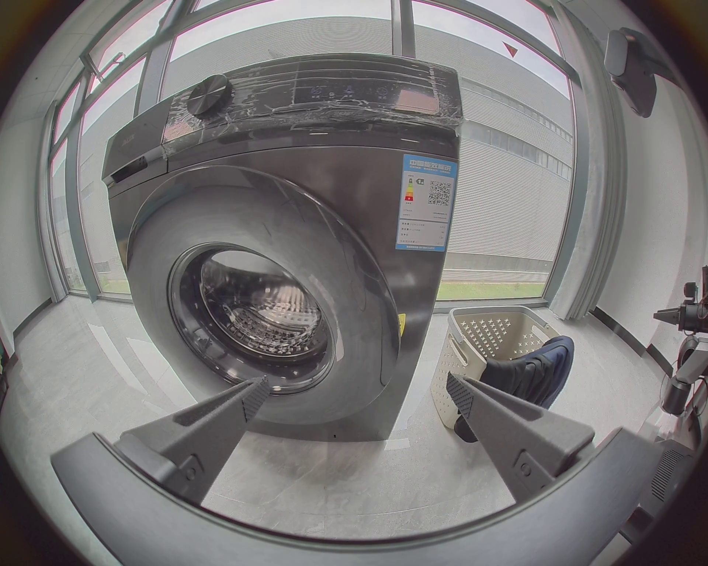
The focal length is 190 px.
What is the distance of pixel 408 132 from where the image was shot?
166mm

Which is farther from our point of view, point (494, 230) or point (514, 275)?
point (514, 275)

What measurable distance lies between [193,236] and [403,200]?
0.877 ft

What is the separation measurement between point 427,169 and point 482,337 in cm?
67.6

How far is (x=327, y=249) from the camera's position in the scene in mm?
198

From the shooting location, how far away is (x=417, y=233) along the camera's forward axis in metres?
0.217

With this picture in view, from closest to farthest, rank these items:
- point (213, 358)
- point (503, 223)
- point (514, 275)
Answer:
1. point (213, 358)
2. point (503, 223)
3. point (514, 275)

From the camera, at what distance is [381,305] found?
8.72 inches

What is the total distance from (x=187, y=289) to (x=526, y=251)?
1738 millimetres

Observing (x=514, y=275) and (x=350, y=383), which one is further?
(x=514, y=275)

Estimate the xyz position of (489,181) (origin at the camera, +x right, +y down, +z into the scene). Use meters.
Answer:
(0.783, -0.584, 0.876)

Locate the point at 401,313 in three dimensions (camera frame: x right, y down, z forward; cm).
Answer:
(6.8, 4.4, 26.8)

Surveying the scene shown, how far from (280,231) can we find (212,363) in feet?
1.140

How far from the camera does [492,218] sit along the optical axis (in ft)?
3.165

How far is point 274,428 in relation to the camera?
445 millimetres

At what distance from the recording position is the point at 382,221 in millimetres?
211

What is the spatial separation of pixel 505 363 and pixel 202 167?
0.630m

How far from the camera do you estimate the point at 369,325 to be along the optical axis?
0.235 m

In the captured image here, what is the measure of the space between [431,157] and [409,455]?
0.717 meters

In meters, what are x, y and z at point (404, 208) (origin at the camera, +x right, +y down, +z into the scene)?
(0.057, -0.084, 0.204)

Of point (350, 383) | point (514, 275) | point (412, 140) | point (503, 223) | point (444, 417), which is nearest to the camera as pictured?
point (412, 140)

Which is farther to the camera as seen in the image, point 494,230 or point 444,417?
point 494,230

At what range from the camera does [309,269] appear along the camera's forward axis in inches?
8.28
